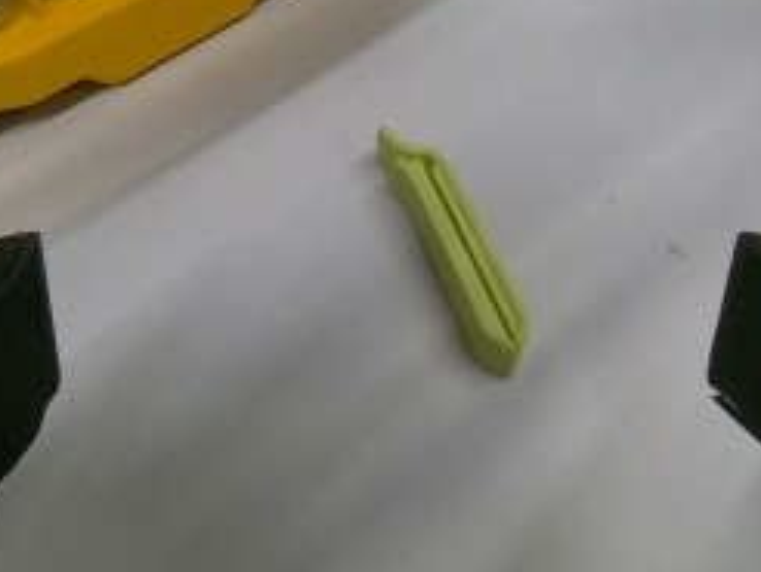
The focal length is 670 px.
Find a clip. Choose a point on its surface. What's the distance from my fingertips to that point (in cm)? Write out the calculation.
Where the fingertips would meet: pixel (398, 292), depth ≈ 11.2 cm
Clip: pixel (456, 251), depth ≈ 14.2 cm
Forward = object depth − fingertip depth = 14.2 − 11.2 = 3.0 cm
Right of the fingertips ≈ 1.5 cm
Down from the fingertips ≈ -0.7 cm
Straight-line distance = √(forward² + right² + down²) = √(3.0² + 1.5² + (-0.7)²) = 3.4 cm
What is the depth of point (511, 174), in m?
0.171
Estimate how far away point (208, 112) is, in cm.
18.8
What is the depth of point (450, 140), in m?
0.179
